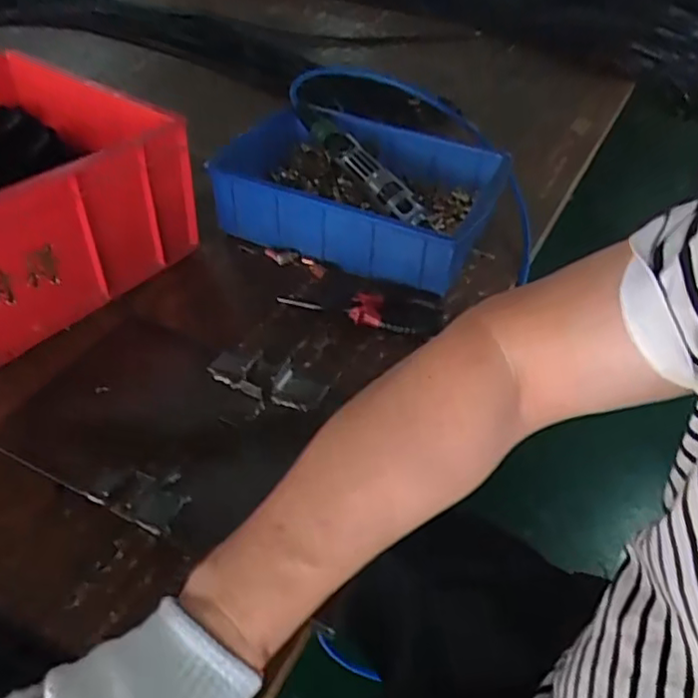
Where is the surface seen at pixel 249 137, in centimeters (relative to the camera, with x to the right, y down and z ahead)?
(-11.4, -24.3, 71.7)

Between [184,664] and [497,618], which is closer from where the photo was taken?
[184,664]

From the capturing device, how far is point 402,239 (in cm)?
60.1

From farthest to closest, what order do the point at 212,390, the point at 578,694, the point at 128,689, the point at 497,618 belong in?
1. the point at 497,618
2. the point at 212,390
3. the point at 578,694
4. the point at 128,689

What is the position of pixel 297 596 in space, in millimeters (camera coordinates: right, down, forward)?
(-28, 136, 344)

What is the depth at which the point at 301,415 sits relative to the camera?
1.670 feet

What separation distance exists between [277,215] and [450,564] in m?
0.385

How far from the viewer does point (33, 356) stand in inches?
21.26

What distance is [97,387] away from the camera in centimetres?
50.7

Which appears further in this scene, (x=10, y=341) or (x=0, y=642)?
(x=10, y=341)

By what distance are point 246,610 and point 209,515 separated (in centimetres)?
12.2

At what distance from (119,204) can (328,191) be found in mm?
268

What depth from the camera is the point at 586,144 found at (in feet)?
3.228

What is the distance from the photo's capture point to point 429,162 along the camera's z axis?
782 mm

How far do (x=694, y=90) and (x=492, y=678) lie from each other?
3.825 ft

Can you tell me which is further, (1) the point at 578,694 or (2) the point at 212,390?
(2) the point at 212,390

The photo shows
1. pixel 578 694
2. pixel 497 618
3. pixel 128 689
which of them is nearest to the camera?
pixel 128 689

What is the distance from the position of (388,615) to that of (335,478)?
0.909 feet

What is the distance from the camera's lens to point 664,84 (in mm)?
1166

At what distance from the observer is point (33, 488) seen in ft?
1.490

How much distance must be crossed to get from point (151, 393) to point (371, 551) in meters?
0.235

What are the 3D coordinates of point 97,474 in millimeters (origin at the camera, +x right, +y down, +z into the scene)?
(-183, 91, 455)

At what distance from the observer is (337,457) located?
0.368m
